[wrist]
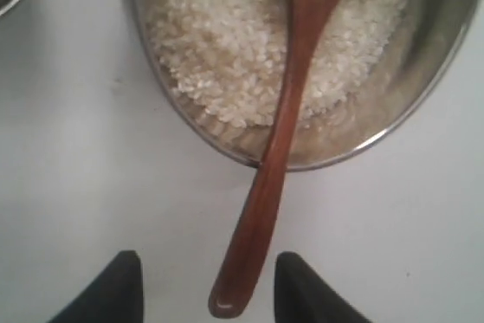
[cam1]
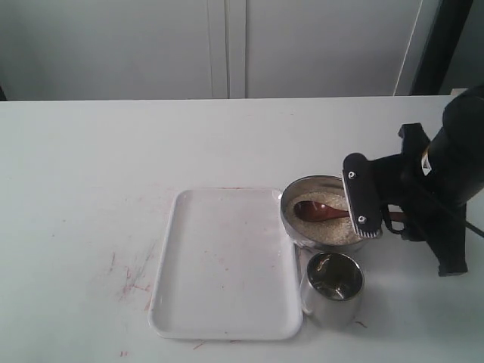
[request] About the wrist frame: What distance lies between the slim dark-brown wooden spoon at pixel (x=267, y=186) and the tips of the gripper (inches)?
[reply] 2.0
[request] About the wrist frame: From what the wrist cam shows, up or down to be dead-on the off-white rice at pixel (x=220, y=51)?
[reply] up
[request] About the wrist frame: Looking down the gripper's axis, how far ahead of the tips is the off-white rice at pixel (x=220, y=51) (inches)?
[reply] 2.3
